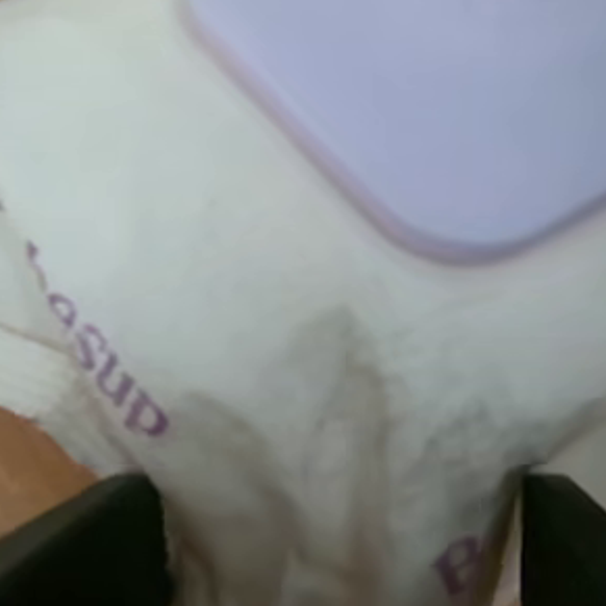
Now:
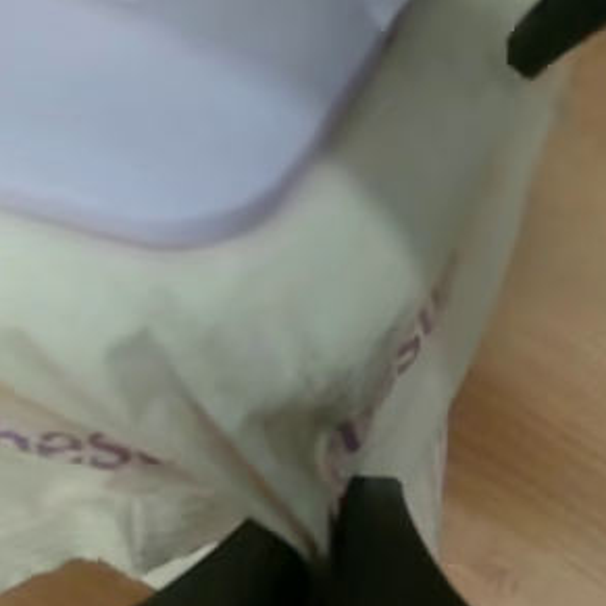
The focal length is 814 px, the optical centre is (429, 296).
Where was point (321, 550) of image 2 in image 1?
on the gripper
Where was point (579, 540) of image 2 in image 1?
out of view
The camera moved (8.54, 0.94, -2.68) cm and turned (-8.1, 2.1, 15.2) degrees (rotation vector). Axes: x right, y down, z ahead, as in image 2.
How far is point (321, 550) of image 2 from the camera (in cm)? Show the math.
In image 1: it moves with the camera, so can't triangulate
Estimated depth ≈ 10.6 cm
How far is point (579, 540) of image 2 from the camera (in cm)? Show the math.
In image 1: out of view, so can't triangulate
Estimated depth ≈ 18.5 cm
